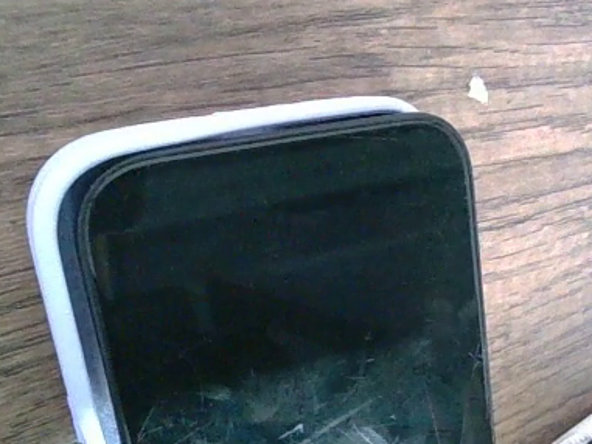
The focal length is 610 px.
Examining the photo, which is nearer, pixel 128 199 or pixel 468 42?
pixel 128 199

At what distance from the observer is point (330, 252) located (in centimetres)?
10.6

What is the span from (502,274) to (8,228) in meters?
0.11

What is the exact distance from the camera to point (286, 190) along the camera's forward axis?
101 millimetres

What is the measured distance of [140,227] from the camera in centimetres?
9.1

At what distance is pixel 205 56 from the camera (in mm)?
110

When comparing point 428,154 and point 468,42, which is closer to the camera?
point 428,154

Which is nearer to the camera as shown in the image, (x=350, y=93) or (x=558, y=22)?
(x=350, y=93)

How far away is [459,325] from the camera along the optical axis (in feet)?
0.40

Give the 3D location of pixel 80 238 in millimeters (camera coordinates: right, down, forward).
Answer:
(-31, 2, 89)

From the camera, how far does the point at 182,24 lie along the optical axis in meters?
0.11

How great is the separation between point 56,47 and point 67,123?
1.2 cm

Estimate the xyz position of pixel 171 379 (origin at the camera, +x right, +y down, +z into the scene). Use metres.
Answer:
(-0.019, 0.025, 0.096)

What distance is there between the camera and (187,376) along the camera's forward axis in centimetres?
9.7

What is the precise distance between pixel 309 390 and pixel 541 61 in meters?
0.10

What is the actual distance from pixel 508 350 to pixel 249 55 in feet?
0.32

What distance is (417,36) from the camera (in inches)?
5.08

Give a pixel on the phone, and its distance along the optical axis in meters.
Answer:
(288, 364), 0.105 meters
